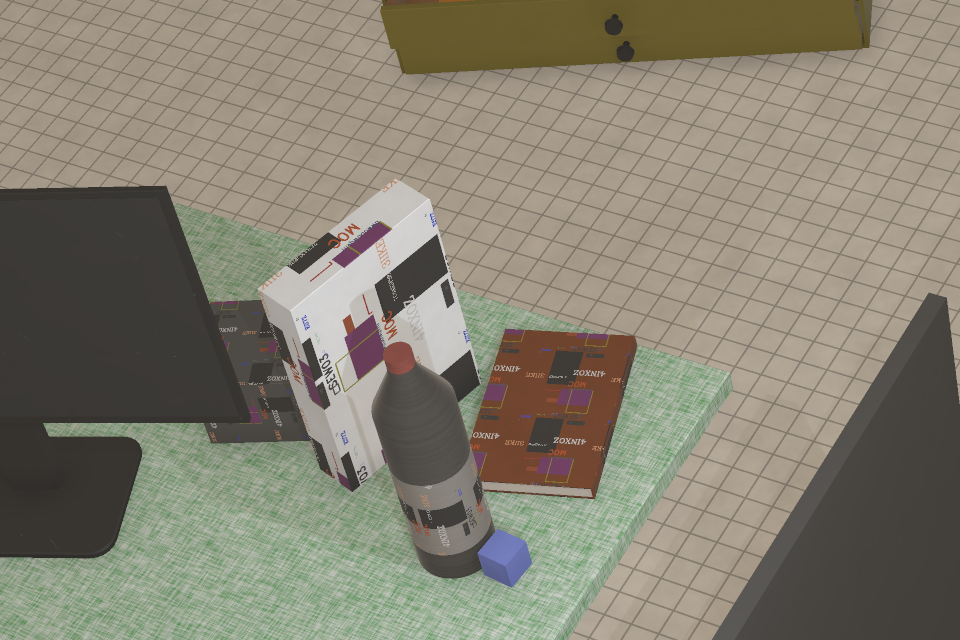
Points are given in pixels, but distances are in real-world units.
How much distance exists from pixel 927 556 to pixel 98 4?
7.331ft

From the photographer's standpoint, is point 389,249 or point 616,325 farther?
point 616,325

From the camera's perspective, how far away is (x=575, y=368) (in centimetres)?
351.0

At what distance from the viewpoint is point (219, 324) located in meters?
3.547

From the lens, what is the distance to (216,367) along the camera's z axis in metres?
3.323

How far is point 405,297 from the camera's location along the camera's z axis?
338.2 centimetres

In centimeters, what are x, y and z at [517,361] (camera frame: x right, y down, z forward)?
(4.2, 4.6, 353.4)

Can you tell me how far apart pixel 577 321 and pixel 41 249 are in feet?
4.518

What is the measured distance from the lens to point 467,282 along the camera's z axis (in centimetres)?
456.5

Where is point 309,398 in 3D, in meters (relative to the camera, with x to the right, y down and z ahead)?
(-0.182, 0.084, 3.384)

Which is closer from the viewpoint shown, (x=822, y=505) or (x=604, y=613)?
(x=822, y=505)

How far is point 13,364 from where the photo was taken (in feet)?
11.070

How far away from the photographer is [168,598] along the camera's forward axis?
3418 mm

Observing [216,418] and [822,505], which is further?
[216,418]

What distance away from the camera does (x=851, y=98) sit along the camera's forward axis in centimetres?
467.4

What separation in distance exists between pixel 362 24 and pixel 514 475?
171.5 cm

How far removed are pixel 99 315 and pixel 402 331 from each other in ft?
1.092

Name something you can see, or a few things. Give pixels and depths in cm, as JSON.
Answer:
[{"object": "book", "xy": [551, 412], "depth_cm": 347.2}, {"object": "box", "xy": [359, 315], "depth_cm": 334.2}]
